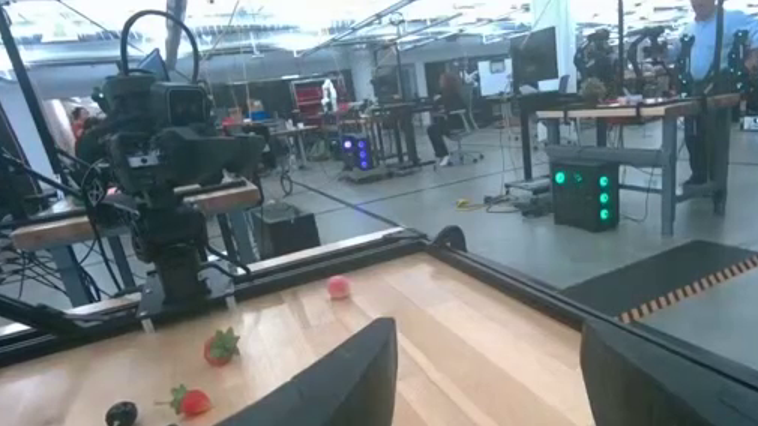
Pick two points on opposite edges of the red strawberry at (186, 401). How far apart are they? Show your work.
Physical size ≈ 3.5 cm
Opposite edges: (173, 397), (209, 409)
Size in the image = sqrt((209 - 173)^2 + (409 - 397)^2) = 38 px
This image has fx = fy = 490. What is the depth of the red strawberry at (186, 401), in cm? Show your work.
Depth = focal length * physical size / size in the image = 490 * 3.5 / 38 = 45.1 cm
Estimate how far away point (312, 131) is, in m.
4.692
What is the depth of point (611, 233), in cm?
334.2
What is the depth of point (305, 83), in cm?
458.1
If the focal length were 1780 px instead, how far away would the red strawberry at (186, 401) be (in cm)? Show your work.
Depth = focal length * physical size / size in the image = 1780 * 3.5 / 38 = 163.9 cm
